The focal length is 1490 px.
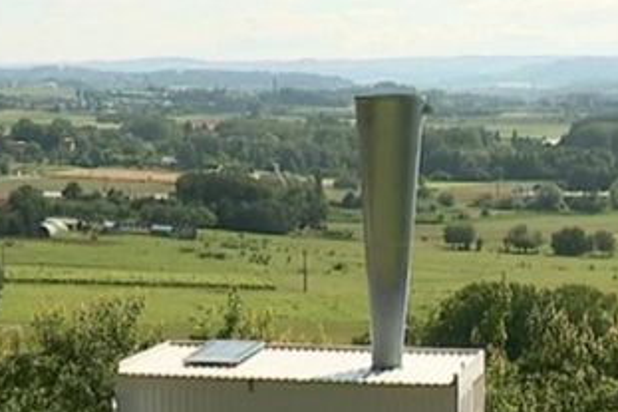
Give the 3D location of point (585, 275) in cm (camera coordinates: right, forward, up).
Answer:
(1116, 6057, -282)

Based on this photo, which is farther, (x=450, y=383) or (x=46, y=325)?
(x=46, y=325)

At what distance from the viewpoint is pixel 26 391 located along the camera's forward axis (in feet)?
73.9

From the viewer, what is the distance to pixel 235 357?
1314 centimetres

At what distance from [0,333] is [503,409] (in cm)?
988

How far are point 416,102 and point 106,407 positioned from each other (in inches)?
427

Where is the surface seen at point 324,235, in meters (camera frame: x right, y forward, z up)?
(0.79, 74.28, -1.48)

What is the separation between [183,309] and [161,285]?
26.6 feet

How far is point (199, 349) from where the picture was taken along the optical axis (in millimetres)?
13888

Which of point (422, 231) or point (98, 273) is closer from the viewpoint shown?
point (98, 273)

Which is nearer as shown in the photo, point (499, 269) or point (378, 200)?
point (378, 200)

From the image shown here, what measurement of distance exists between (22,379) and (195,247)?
145ft

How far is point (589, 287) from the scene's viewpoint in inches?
2055

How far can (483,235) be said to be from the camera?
7443cm

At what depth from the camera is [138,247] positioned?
2617 inches

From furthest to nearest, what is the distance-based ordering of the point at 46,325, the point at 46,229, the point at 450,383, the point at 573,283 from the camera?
the point at 46,229 → the point at 573,283 → the point at 46,325 → the point at 450,383

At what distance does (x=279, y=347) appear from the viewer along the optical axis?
14308mm

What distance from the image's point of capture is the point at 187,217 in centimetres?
7474

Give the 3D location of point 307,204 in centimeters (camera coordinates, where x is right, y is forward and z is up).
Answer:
(-11, 7826, 10)

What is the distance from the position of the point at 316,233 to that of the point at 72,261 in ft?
54.3

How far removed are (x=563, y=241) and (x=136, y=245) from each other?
2031cm

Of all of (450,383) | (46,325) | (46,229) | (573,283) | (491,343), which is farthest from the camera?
(46,229)

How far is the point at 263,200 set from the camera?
7835 centimetres
